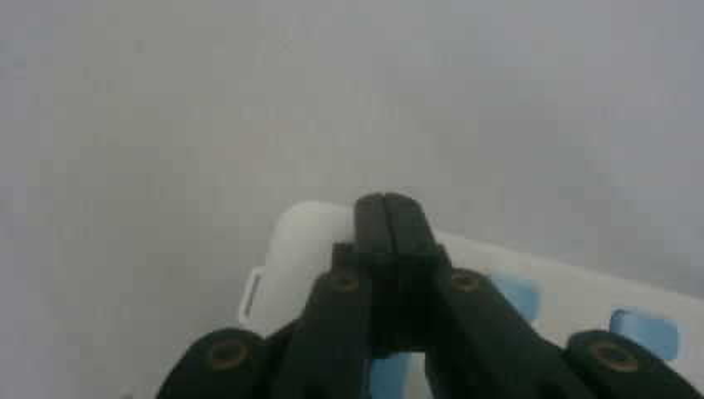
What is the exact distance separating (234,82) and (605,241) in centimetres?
17.0

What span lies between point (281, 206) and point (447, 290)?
9.0 cm

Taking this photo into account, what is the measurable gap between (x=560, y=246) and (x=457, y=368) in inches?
4.25

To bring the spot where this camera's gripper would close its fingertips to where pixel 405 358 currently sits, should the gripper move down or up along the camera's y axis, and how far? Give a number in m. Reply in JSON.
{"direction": "down", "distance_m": 0.031}

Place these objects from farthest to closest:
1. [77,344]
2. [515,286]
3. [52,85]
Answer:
[52,85]
[77,344]
[515,286]

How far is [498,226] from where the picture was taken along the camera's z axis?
5.77 inches

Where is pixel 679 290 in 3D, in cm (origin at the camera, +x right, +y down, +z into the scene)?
(13.1, 3.6, 14.3)

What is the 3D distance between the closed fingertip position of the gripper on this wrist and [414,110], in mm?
66

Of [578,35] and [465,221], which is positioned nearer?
[465,221]

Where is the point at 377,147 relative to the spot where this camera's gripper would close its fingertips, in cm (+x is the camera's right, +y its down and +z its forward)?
(0.2, -2.9, 4.0)

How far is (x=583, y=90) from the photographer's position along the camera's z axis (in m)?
0.163

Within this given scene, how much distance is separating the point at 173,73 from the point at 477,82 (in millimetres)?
135

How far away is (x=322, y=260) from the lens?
112 mm

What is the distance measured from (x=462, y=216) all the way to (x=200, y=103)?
0.120 meters

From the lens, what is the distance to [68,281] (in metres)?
0.135

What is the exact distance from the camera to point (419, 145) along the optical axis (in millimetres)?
154

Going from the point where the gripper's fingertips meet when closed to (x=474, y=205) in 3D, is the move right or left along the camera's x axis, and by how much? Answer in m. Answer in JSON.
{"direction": "right", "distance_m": 0.042}

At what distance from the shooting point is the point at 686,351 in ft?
0.354

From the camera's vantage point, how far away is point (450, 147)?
0.154 meters

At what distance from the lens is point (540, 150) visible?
155mm

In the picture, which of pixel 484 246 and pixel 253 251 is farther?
pixel 253 251

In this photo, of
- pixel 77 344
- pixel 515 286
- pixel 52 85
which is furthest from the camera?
pixel 52 85

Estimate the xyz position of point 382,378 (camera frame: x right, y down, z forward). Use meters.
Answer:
(0.007, 0.042, 0.084)

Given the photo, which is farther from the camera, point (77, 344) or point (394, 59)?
point (394, 59)

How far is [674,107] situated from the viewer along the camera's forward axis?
0.162 meters

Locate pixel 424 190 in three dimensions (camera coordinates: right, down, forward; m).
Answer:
(0.030, -0.004, 0.149)

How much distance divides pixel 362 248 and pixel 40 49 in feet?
0.579
